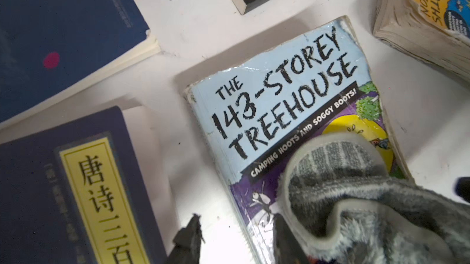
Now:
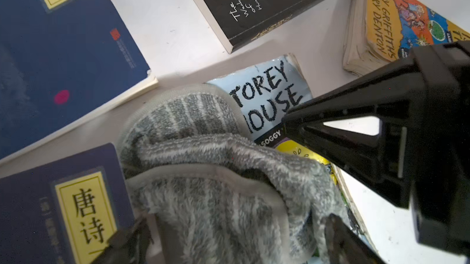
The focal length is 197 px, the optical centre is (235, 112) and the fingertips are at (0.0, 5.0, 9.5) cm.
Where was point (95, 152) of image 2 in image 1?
[100, 117]
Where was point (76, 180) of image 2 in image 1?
[82, 146]
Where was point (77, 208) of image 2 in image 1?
[84, 175]
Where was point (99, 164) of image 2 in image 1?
[105, 129]
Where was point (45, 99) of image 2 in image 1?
[33, 62]
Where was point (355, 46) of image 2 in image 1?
[391, 7]
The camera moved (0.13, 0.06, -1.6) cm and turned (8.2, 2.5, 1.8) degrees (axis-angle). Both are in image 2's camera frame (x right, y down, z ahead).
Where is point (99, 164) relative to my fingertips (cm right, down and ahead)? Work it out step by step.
Match in image 1: (105, 129)
Lens distortion: small
With the camera's turn undone = (105, 129) rotated by (-8.2, -2.5, -1.8) degrees = (90, 163)
Shift in x = 90 - 99 = -9 px, too small to triangulate
Depth ≈ 11.1 cm
Right of the camera = (x - centre x) · depth / focal length = (99 - 235) · 11.1 / 197 = -7.7 cm
Down from the camera = (y - centre y) · depth / focal length = (164 - 112) · 11.1 / 197 = 2.9 cm
Offset = (right, down, depth) - fingertips = (-7.7, 2.9, 11.1) - (0.0, 5.0, 9.5) = (-7.7, -2.1, 1.6) cm
Between the fingers? no
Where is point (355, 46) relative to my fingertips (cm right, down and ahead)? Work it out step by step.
Match in image 1: (391, 7)
Lens distortion: small, but non-square pixels can throw off triangulation
Depth ≈ 20.9 cm
Right of the camera ≈ 12.7 cm
Down from the camera ≈ -6.6 cm
Offset = (right, down, depth) - fingertips = (12.7, -6.6, 20.9) - (0.0, 5.0, 9.5) = (12.7, -11.6, 11.4) cm
Between the fingers? no
